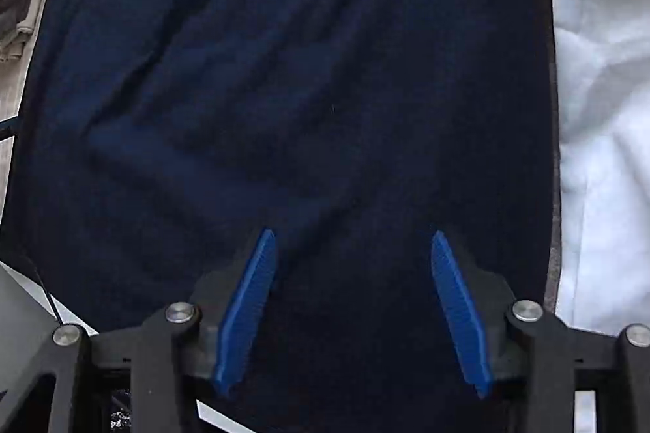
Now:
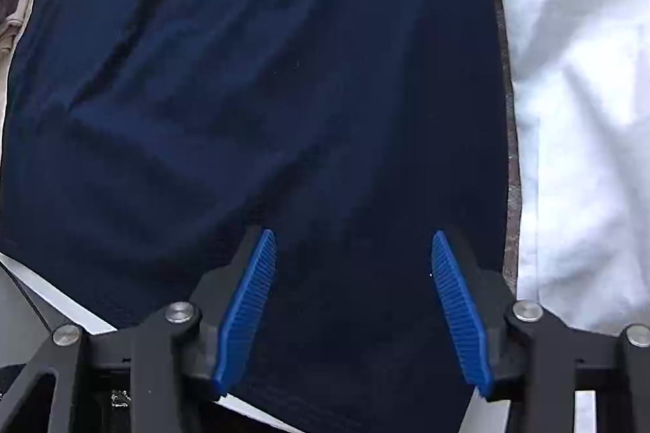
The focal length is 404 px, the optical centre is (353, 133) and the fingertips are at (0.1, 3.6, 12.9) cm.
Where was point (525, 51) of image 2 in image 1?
[576, 117]
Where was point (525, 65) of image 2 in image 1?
[574, 130]
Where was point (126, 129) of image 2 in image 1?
[147, 155]
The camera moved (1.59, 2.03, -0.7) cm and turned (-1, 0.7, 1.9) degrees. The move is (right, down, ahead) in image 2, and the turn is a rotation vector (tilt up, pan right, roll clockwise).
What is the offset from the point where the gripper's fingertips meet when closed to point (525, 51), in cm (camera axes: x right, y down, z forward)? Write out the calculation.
Same point in image 1: (576, 117)
Lens distortion: too large to triangulate
Depth by eye ≈ 14.2 cm
Right of the camera ≈ 6.6 cm
Down from the camera ≈ -3.1 cm
Offset = (right, down, depth) - fingertips = (6.6, -3.1, 14.2) - (0.1, 3.6, 12.9) = (6.5, -6.7, 1.3) cm
Between the fingers? no
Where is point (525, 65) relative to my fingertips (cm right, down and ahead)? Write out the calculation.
Same point in image 1: (574, 130)
Lens distortion: too large to triangulate
Depth by eye ≈ 14.3 cm
Right of the camera ≈ 6.6 cm
Down from the camera ≈ -2.6 cm
Offset = (right, down, depth) - fingertips = (6.6, -2.6, 14.3) - (0.1, 3.6, 12.9) = (6.5, -6.2, 1.4) cm
Between the fingers? no
